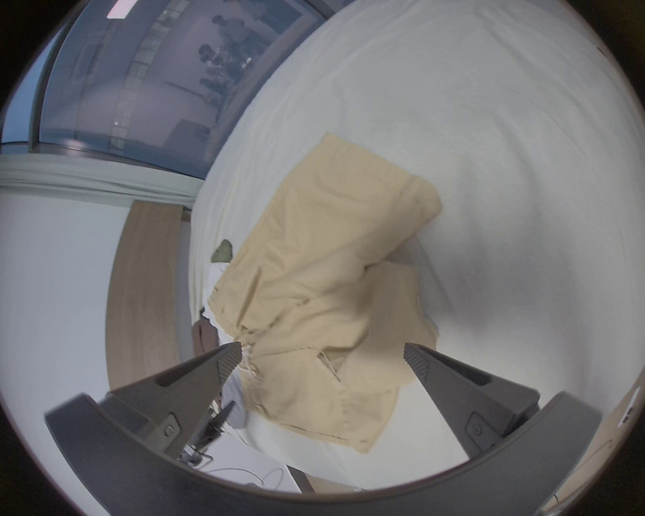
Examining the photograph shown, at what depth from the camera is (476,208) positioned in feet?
0.399

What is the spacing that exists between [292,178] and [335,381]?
0.315 metres

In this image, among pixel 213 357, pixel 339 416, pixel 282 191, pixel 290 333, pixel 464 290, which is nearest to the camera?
pixel 213 357

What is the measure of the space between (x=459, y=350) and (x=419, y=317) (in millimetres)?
51

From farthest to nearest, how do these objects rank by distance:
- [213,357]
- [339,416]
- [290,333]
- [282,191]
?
[282,191], [290,333], [339,416], [213,357]

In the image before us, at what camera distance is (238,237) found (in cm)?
43.8

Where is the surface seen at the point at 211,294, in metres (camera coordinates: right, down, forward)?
(-0.281, 0.088, 0.393)

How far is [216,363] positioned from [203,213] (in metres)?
0.922

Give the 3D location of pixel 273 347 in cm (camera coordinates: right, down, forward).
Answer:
(-8.2, 15.0, 27.2)

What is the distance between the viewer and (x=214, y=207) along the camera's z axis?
0.636 m

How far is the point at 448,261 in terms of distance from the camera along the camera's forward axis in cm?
14.1

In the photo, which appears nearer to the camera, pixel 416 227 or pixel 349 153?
pixel 416 227

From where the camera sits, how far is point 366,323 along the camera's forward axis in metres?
0.173

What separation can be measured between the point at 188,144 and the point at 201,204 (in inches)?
17.57

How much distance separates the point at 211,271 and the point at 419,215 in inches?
20.45

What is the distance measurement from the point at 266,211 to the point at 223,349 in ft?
1.037

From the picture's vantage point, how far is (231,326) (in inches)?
12.92

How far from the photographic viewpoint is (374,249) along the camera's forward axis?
16.2 cm

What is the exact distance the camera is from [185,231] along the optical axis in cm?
98.7

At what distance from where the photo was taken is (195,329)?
508mm

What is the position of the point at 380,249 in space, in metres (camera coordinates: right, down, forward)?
(0.056, -0.010, 0.160)

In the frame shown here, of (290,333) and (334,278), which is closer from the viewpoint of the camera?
(334,278)
